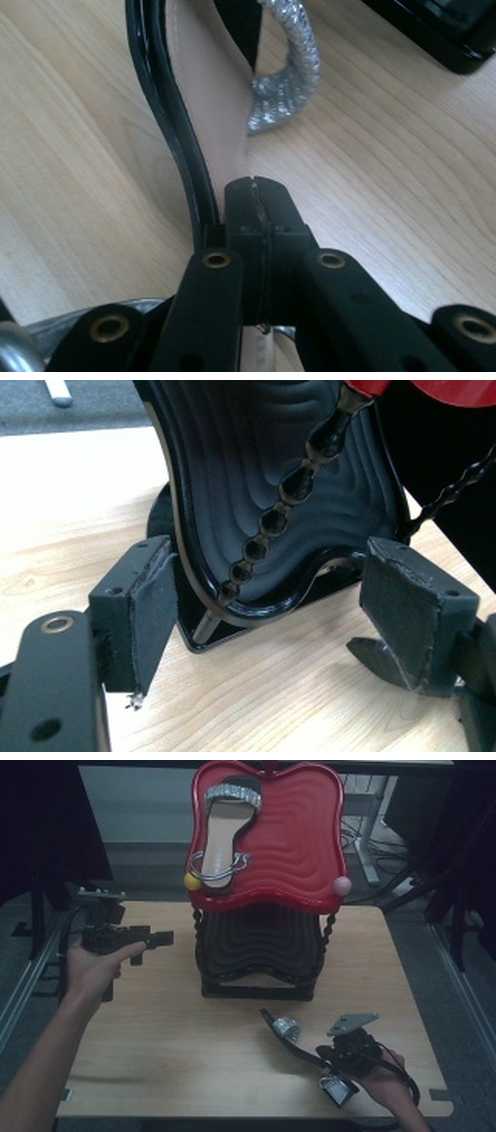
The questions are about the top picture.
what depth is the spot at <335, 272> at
About 6.9 cm from the camera.
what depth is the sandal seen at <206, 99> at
About 12.4 cm from the camera.
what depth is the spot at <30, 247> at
About 15.9 cm from the camera.
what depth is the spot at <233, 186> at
About 11.4 cm from the camera.
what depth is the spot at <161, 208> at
About 16.9 cm from the camera.
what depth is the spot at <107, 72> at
About 19.1 cm from the camera.
